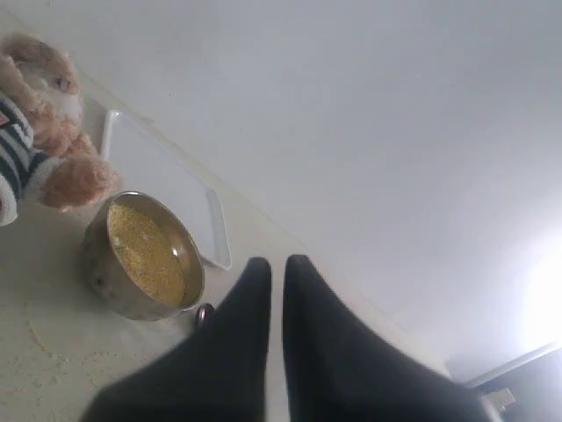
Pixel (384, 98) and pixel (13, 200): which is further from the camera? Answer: Pixel (384, 98)
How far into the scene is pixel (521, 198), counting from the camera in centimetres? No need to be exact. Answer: 117 cm
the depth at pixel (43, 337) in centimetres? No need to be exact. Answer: 35 cm
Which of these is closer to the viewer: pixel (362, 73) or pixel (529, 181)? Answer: Pixel (362, 73)
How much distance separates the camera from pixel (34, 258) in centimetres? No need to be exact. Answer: 39 cm
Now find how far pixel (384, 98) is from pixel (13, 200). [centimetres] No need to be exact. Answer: 71 cm
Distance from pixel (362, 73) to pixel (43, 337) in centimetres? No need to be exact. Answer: 67 cm
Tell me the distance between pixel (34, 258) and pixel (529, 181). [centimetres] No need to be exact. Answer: 114 cm
